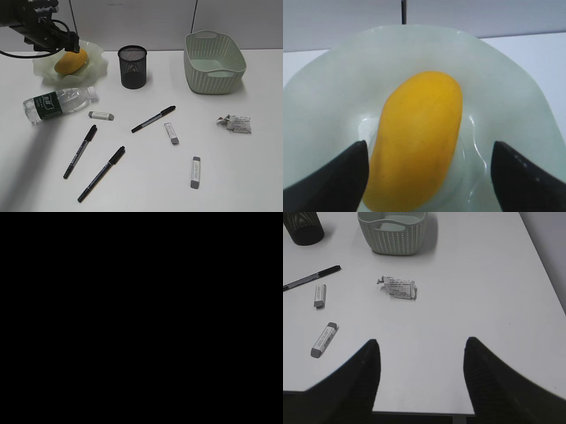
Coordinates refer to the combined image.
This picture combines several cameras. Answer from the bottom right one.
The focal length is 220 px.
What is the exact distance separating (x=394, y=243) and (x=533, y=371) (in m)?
0.374

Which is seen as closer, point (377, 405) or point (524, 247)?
point (377, 405)

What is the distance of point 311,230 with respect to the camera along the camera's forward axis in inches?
20.80

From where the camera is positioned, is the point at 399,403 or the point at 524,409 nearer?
the point at 524,409

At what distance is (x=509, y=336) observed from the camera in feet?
1.295

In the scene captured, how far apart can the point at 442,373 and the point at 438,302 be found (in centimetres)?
14.8

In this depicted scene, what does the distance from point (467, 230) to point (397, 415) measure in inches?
19.26

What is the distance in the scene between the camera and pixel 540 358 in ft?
1.215

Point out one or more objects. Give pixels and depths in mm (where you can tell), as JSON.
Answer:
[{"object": "basket", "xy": [394, 234], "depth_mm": 468}, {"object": "waste paper", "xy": [399, 287], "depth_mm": 424}, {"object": "black mesh pen holder", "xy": [303, 227]}]

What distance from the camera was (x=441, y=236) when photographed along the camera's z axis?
578mm

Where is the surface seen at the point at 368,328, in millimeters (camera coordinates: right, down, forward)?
(-106, 35, 401)

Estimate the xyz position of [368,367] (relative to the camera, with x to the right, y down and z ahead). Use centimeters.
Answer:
(-2.5, 2.6, 9.7)

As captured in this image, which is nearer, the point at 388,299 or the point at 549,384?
the point at 549,384

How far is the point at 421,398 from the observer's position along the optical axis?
1.077 feet

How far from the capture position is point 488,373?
85 millimetres

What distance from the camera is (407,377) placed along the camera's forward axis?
347 millimetres

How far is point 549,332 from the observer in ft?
1.316
